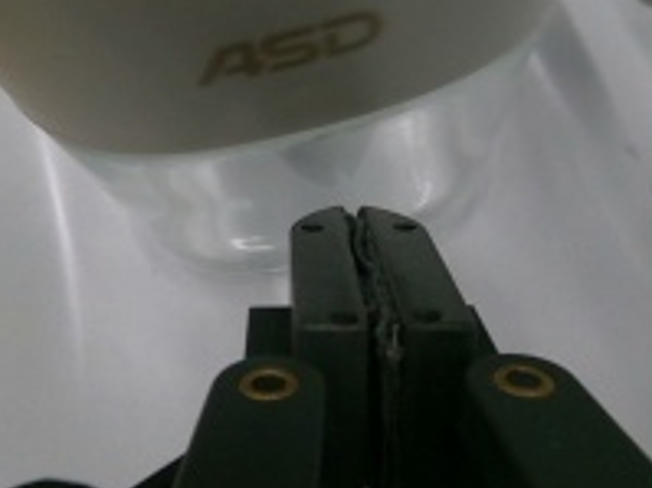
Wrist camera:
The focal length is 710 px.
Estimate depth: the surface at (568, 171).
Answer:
about 15.0 centimetres
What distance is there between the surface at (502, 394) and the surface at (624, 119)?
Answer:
about 10.3 centimetres
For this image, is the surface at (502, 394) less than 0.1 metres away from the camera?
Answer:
yes
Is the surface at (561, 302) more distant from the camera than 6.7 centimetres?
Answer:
yes
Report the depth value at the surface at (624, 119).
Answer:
about 15.2 centimetres
